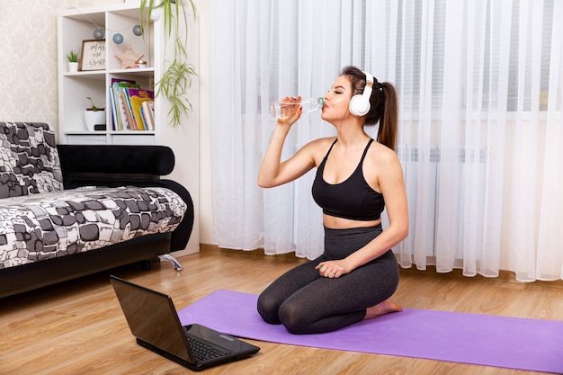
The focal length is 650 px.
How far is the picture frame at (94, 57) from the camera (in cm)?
379.7
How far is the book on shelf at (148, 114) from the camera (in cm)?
362.9
